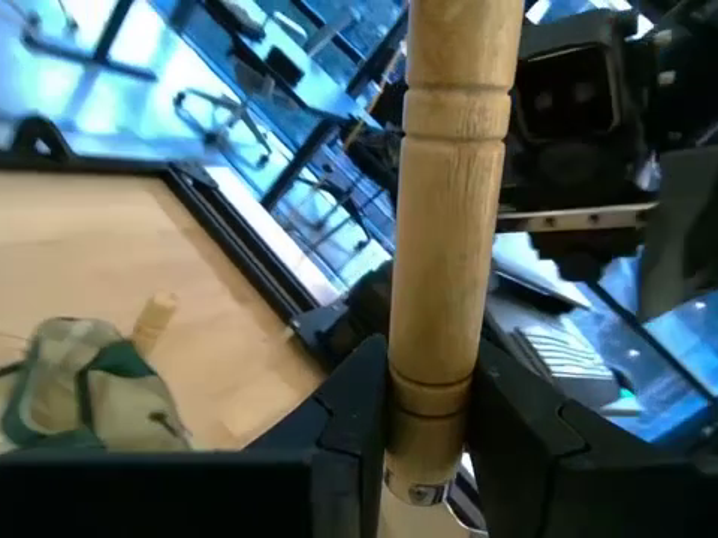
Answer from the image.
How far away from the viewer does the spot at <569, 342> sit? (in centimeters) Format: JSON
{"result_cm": 126.2}

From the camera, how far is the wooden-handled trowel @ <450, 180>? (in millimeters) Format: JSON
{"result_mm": 70}

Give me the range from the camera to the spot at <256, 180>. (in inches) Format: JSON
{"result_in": 121.0}

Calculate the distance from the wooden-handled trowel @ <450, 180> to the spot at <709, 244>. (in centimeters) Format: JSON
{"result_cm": 16.4}

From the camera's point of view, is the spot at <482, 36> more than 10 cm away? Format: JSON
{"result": false}

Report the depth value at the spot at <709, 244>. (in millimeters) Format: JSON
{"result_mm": 180}

